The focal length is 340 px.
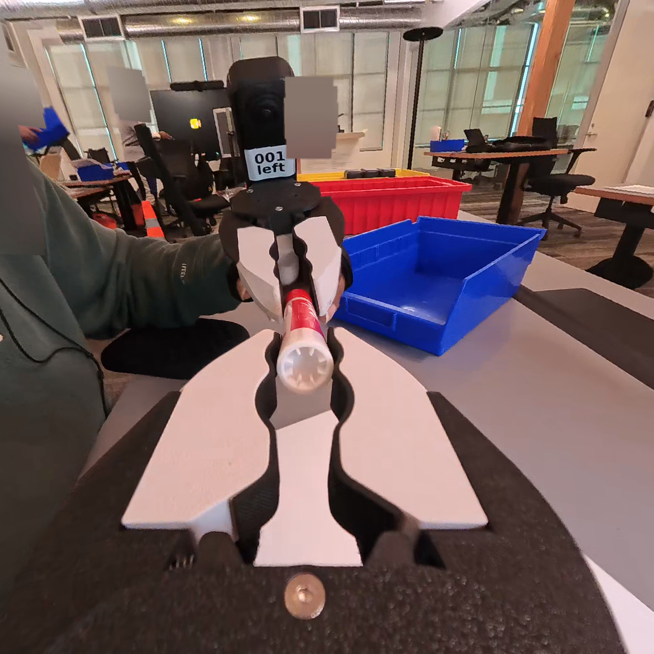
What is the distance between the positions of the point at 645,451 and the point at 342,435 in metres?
0.34

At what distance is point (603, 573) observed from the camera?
20.5 centimetres

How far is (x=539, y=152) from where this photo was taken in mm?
2944

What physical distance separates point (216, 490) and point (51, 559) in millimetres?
28

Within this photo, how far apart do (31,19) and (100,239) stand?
697.5cm

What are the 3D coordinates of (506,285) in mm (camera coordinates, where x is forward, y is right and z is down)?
(519, 256, -56)

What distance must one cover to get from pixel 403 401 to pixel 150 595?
0.07 meters

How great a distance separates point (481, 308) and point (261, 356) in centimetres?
42.4

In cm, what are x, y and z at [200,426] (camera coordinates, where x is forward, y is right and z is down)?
(8.0, -3.1, 2.5)

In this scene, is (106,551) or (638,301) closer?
(106,551)

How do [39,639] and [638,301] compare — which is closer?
[39,639]

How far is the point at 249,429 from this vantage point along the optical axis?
80 millimetres

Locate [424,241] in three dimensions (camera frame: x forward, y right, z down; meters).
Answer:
(0.679, 0.181, -0.156)

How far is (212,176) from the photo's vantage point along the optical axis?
405.5cm

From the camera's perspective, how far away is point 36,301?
286 mm

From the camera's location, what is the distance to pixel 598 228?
162.90 inches

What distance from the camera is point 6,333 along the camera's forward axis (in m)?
0.24

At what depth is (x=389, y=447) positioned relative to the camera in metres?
0.08

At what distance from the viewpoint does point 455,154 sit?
3.32 metres

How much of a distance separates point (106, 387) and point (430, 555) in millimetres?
437
